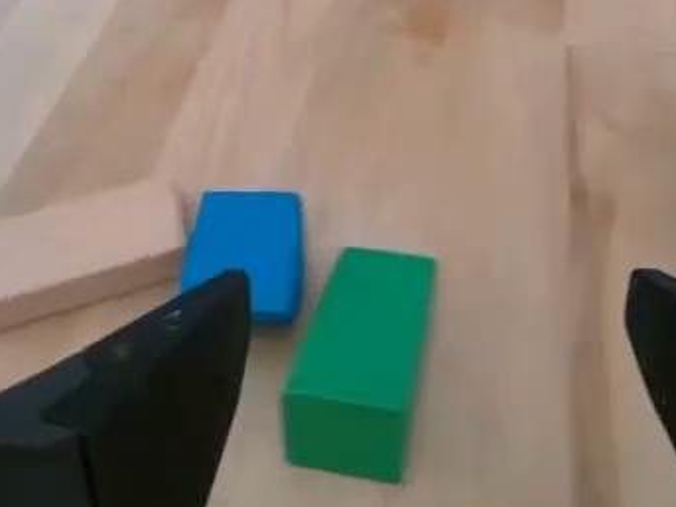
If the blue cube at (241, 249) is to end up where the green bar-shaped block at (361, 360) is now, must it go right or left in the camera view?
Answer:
Right
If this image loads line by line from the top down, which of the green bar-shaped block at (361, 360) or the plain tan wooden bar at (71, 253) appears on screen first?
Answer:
The plain tan wooden bar
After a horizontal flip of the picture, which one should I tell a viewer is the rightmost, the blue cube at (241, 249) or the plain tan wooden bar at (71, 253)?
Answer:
The plain tan wooden bar
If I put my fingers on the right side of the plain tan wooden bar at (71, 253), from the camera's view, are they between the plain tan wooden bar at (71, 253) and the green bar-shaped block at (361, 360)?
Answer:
Yes
